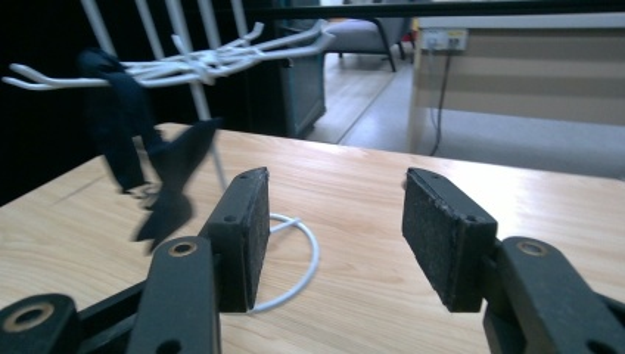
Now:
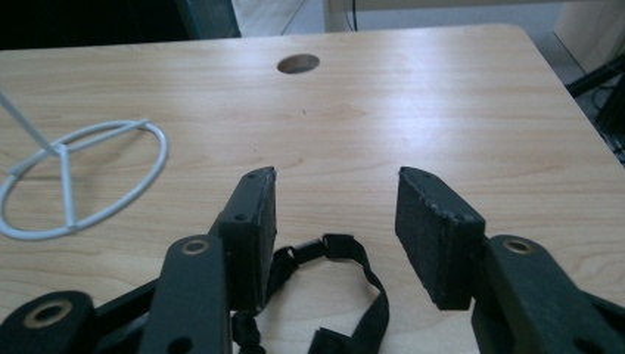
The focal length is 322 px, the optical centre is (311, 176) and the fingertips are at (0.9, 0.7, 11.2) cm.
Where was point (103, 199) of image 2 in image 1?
[270, 287]
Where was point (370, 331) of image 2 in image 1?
out of view
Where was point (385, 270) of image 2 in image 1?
out of view
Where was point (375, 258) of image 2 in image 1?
out of view
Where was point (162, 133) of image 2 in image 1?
[311, 234]
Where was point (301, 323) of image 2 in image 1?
out of view
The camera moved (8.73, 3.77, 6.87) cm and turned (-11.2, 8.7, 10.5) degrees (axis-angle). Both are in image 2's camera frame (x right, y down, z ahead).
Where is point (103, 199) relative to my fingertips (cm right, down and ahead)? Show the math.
Same point in image 1: (270, 287)
Lens distortion: small
Without the rotation = (270, 287) rotated by (11.2, -8.7, -10.5) degrees = (237, 232)
Shift in x = 237 - 103 = 134 px
Pixels from centre = 237 - 311 = -74 px
Depth = (focal length × move right - pixels from centre × move ahead) / shift = (322 × 8.73 - (-74) × 6.87) / 134 = (2811.06 - (-508.38)) / 134 = 3319.44 / 134 = 24.8 cm
Right of the camera ≈ -16.2 cm
Down from the camera ≈ 1.8 cm
From the fingertips = (right, down, depth) - fingertips = (-16.2, 1.8, 24.8) - (0.9, 0.7, 11.2) = (-17.1, 1.1, 13.6) cm
Between the fingers? no
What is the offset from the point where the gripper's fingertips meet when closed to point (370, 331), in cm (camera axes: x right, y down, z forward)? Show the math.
Same point in image 1: out of view, so can't triangulate
Estimated depth ≈ 13.9 cm
Right of the camera = (x - centre x) × depth / focal length = (370 - 311) × 13.9 / 322 = 2.5 cm
Down from the camera = (y - centre y) × depth / focal length = (331 - 176) × 13.9 / 322 = 6.7 cm
From the fingertips = (right, down, depth) - fingertips = (2.5, 6.7, 13.9) - (0.9, 0.7, 11.2) = (1.6, 6.0, 2.7) cm
Between the fingers? no
